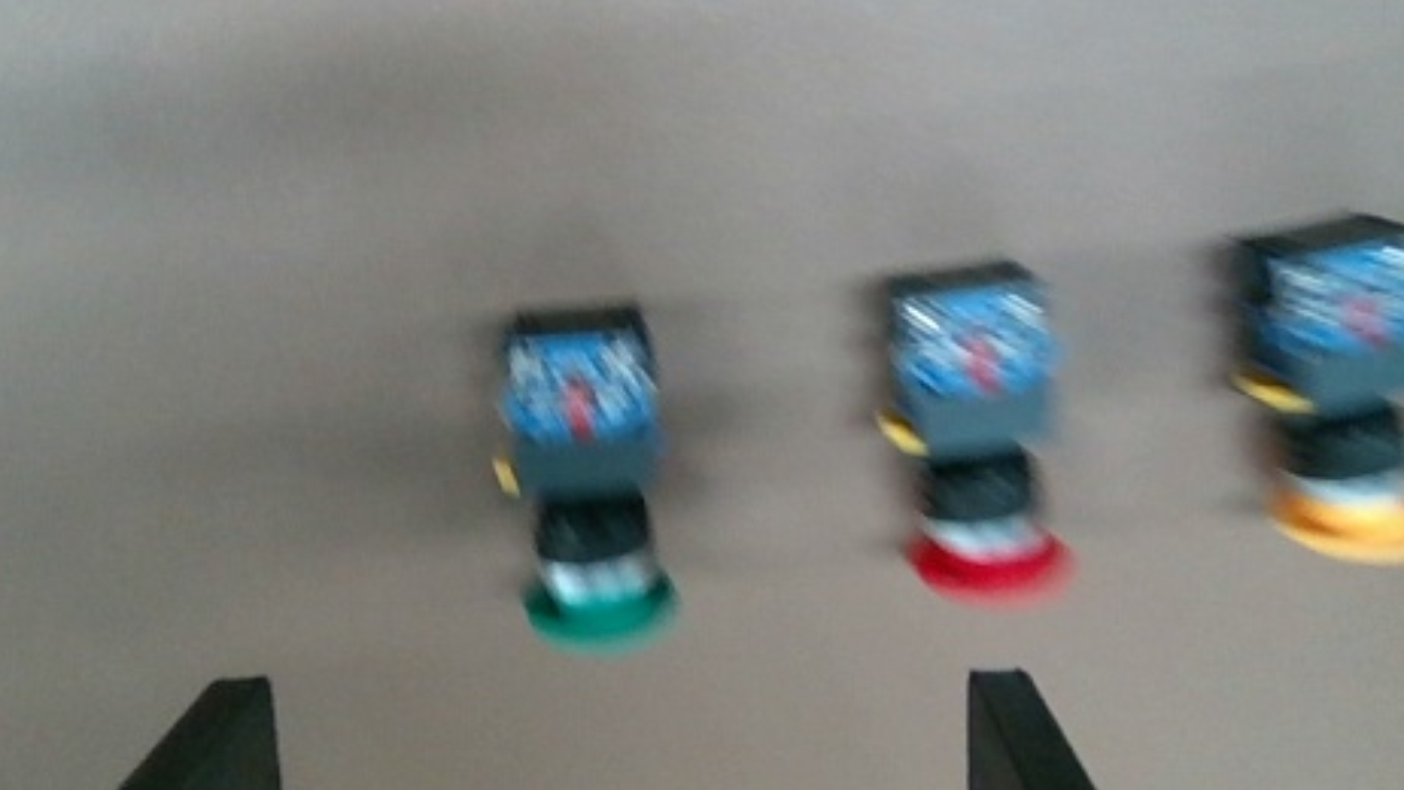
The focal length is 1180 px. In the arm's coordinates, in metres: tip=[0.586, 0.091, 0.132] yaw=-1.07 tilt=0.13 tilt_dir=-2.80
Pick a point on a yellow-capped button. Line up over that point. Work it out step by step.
Yellow-capped button: pixel (1353, 384)
Where the gripper would land: (657, 414)
Gap right in the picture: about 0.159 m
Gap up in the picture: about 0.005 m
Picture right, in the arm's axes = (cos(yaw), sin(yaw)) = (cos(-1.07), sin(-1.07)) = (0.480, -0.877)
Picture up, in the arm's axes = (-sin(yaw), cos(yaw)) = (0.877, 0.480)
Move = gap right * picture right + gap up * picture up = 0.159 * (0.480, -0.877) + 0.005 * (0.877, 0.480) = (0.081, -0.137) m
Target = tip + move = (0.586, 0.091) + (0.081, -0.137) = (0.667, -0.046) m
Length of the move = sqrt(0.081^2 + (-0.137)^2) = 0.159 m
Lined up before the move (within 0.02 m)? 0.159 >= 0.02, so no
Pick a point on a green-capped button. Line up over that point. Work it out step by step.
Green-capped button: pixel (588, 475)
Where the gripper would land: (657, 414)
Gap right in the picture: about -0.016 m
Gap up in the picture: about -0.013 m
Picture right, in the arm's axes = (cos(yaw), sin(yaw)) = (cos(-1.07), sin(-1.07)) = (0.480, -0.877)
Picture up, in the arm's axes = (-sin(yaw), cos(yaw)) = (0.877, 0.480)
Move = gap right * picture right + gap up * picture up = -0.016 * (0.480, -0.877) + (-0.013) * (0.877, 0.480) = (-0.019, 0.008) m
Target = tip + move = (0.586, 0.091) + (-0.019, 0.008) = (0.567, 0.099) m
Length of the move = sqrt((-0.019)^2 + 0.008^2) = 0.021 m
Lined up before the move (within 0.02 m)? 0.021 >= 0.02, so no
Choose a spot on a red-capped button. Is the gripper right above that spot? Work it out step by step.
Red-capped button: pixel (977, 429)
Where the gripper would land: (657, 414)
Gap right in the picture: about 0.073 m
Gap up in the picture: about -0.004 m
Picture right, in the arm's axes = (cos(yaw), sin(yaw)) = (cos(-1.07), sin(-1.07)) = (0.480, -0.877)
Picture up, in the arm's axes = (-sin(yaw), cos(yaw)) = (0.877, 0.480)
Move = gap right * picture right + gap up * picture up = 0.073 * (0.480, -0.877) + (-0.004) * (0.877, 0.480) = (0.032, -0.066) m
Target = tip + move = (0.586, 0.091) + (0.032, -0.066) = (0.618, 0.025) m
Length of the move = sqrt(0.032^2 + (-0.066)^2) = 0.073 m
Lined up (within 0.02 m)? 0.073 >= 0.02, so no
